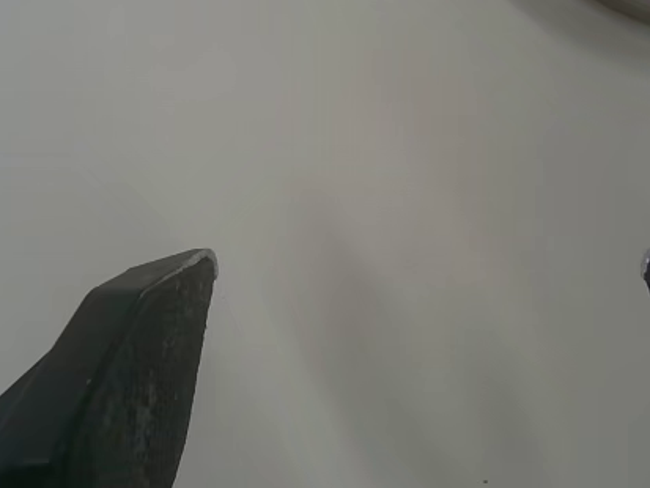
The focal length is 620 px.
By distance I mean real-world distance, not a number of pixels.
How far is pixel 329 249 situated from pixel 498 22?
0.08 m

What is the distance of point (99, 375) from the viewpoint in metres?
0.06

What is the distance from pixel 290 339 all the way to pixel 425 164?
62 mm

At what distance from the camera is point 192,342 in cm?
9.3

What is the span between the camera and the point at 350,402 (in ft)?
0.56

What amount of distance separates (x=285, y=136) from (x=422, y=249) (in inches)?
2.04

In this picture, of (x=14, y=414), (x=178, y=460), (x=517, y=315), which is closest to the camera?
(x=14, y=414)

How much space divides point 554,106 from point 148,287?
13.1cm

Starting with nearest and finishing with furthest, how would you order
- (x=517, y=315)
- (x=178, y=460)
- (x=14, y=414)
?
(x=14, y=414) < (x=178, y=460) < (x=517, y=315)

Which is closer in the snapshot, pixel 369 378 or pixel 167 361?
pixel 167 361

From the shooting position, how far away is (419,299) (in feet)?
0.56

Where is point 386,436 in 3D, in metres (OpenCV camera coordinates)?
(0.017, 0.052, 0.169)

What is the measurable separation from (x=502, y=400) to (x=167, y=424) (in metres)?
0.11

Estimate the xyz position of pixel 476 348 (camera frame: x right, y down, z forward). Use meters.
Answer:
(0.041, 0.028, 0.167)

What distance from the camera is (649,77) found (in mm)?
164

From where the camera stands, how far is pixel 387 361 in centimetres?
17.1

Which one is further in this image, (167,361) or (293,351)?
(293,351)

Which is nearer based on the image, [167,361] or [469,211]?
[167,361]

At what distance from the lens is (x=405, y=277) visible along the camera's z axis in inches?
6.78

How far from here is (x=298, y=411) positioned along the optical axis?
0.567 feet

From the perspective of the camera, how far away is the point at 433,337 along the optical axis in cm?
16.9

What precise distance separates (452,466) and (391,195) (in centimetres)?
7.5

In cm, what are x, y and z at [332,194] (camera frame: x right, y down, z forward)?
(0.2, -1.4, 17.7)
